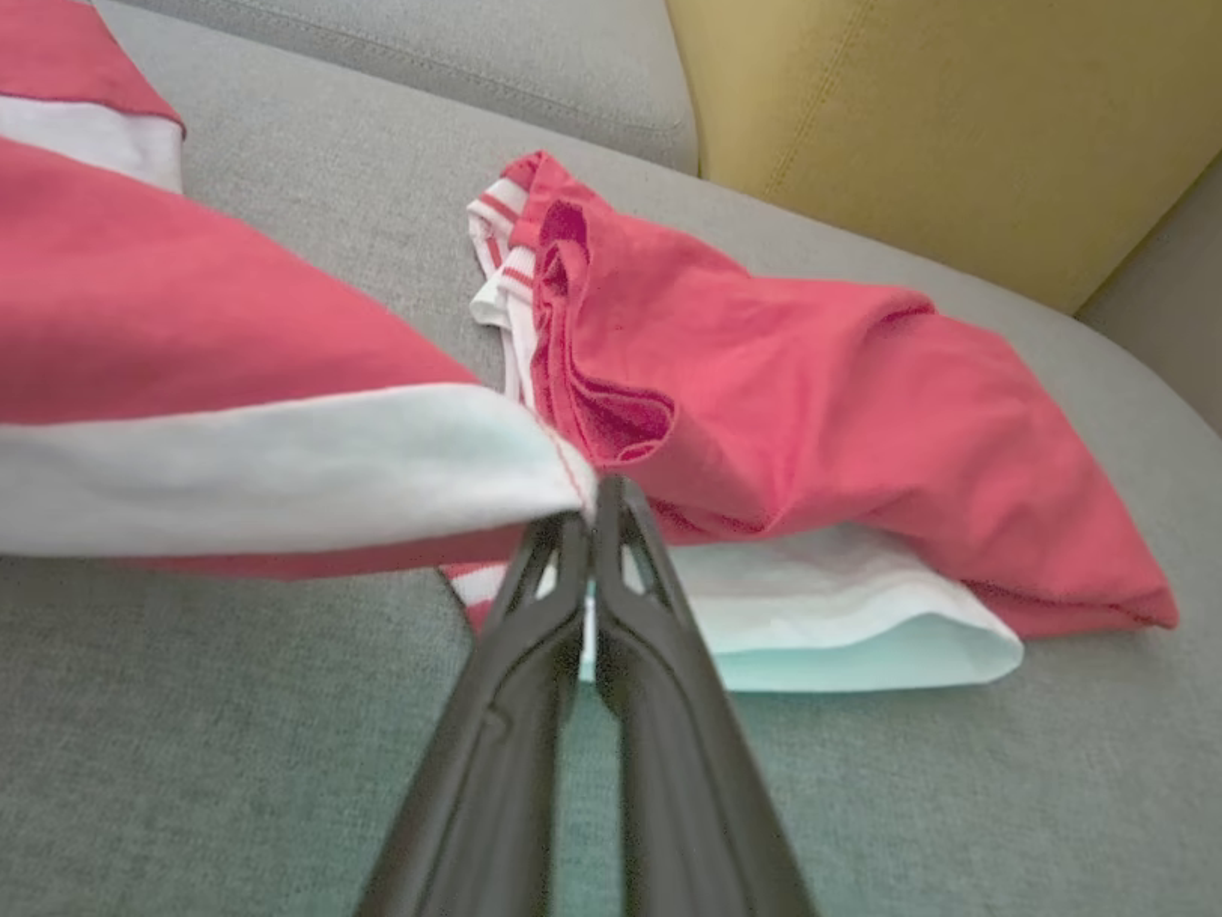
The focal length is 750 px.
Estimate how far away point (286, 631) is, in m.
0.148
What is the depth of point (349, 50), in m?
0.504
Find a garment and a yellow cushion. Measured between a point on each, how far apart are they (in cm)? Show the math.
Garment: at (801, 407), depth ≈ 19.1 cm
Yellow cushion: at (995, 15), depth ≈ 43.8 cm
Offset across the image ≈ 31.1 cm
Depth offset = 43.8 - 19.1 = 24.7 cm
Total distance = sqrt(offset across the image^2 + depth offset^2) = sqrt(31.1^2 + 24.7^2) = 39.7 cm
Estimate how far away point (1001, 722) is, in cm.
19.0
